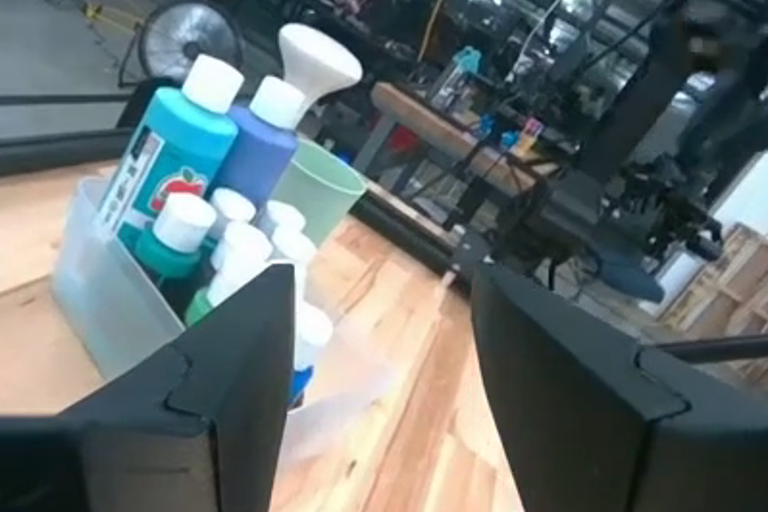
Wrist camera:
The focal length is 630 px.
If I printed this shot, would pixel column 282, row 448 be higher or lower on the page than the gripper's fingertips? Pixel column 282, row 448 is lower in the shot.
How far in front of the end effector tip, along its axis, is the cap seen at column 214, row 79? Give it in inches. Approx. 9.1 in.
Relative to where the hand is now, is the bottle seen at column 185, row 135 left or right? Easy: left.
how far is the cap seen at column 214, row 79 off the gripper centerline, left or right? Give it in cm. 7.6 cm to the left to line up with the cap seen at column 214, row 79.
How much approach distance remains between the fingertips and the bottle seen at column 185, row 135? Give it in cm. Still 21.6 cm.
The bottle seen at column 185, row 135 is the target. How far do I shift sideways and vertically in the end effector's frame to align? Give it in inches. The in-plane displacement from the gripper axis to the bottle seen at column 185, row 135 amounts to 3.5 in to the left and 1.3 in down.
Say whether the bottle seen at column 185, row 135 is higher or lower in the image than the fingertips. The bottle seen at column 185, row 135 is higher in the image.
